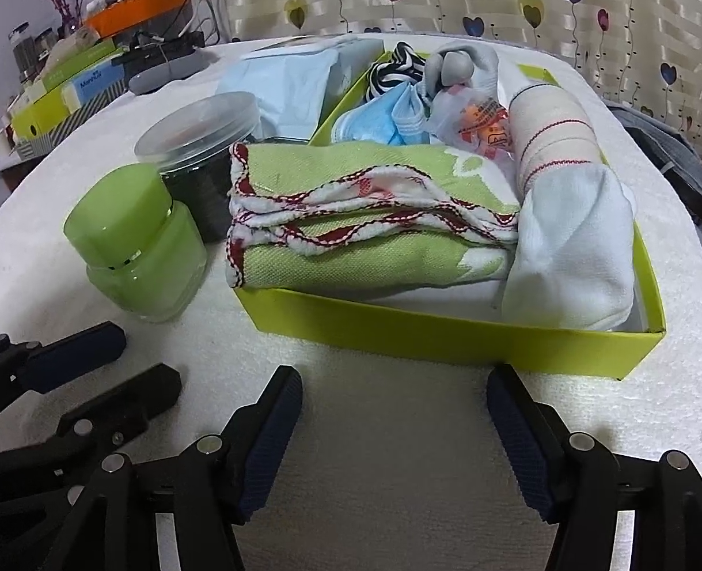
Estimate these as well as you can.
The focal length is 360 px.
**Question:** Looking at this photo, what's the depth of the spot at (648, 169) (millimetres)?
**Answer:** 190 mm

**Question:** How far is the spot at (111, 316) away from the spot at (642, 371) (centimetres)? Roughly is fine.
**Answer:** 25 cm

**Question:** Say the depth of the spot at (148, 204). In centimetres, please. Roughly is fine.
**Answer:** 12 cm

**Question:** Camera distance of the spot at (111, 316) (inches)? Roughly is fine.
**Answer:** 6 in

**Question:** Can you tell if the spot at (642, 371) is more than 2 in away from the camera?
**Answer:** yes

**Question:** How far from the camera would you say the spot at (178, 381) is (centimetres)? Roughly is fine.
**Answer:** 13 cm

